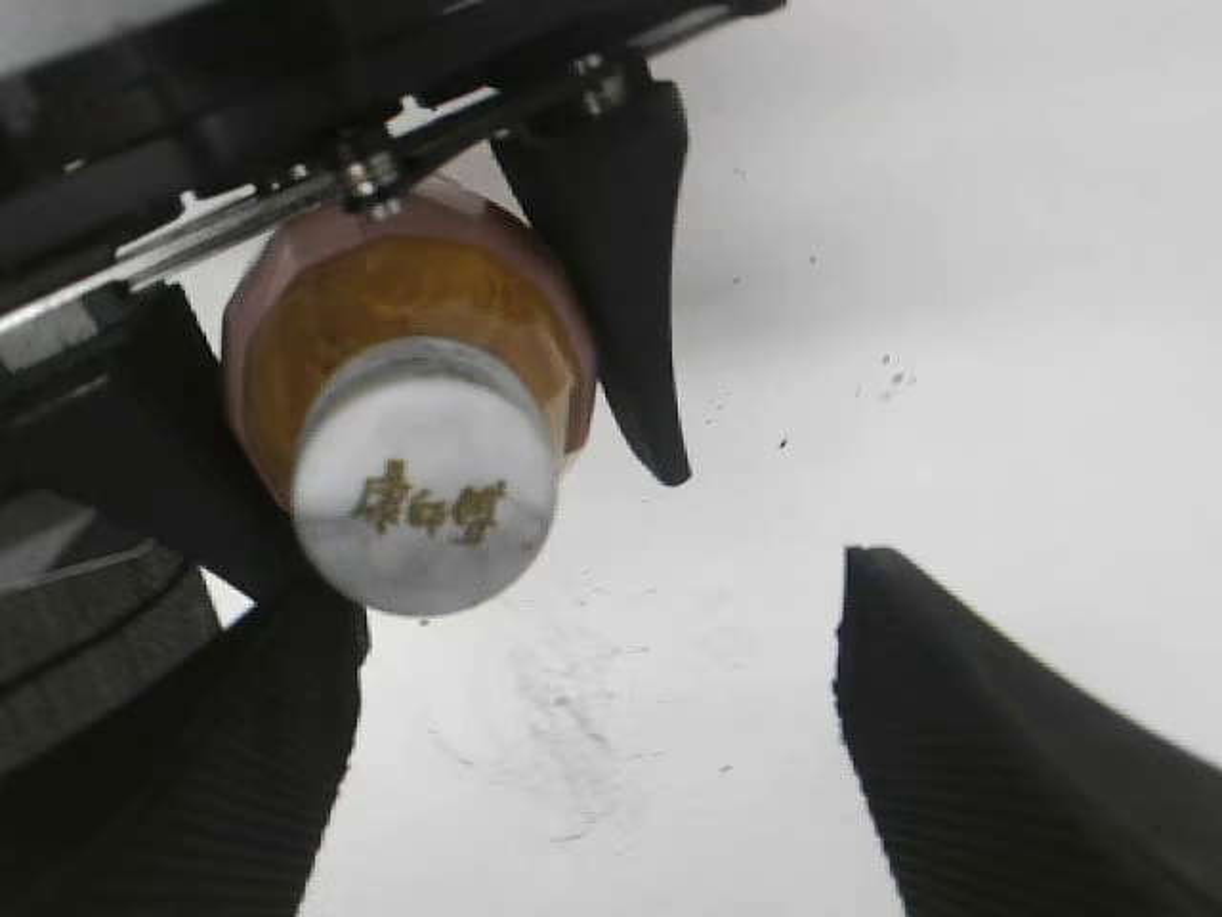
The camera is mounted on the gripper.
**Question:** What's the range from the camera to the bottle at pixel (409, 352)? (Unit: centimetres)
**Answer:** 10.8 centimetres.

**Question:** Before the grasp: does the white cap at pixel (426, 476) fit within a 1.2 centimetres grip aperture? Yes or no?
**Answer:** No.

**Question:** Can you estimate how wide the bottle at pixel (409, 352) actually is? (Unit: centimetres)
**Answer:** 5.5 centimetres.

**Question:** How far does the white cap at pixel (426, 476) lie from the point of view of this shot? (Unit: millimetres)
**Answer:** 103 millimetres.

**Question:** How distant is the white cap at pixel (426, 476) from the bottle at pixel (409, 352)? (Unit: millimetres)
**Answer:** 15 millimetres.

